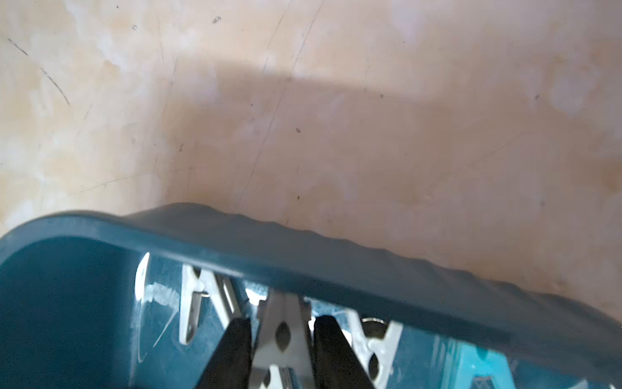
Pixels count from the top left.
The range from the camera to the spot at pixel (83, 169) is 5.4 inches.
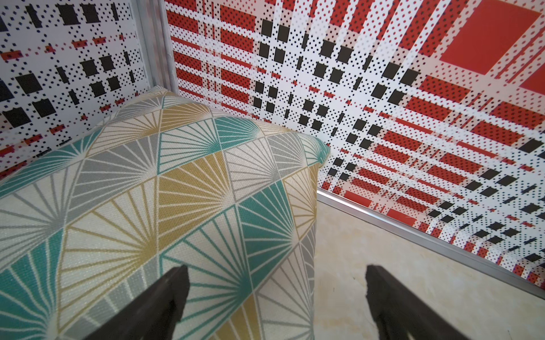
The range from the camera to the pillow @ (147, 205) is 6.8 inches.
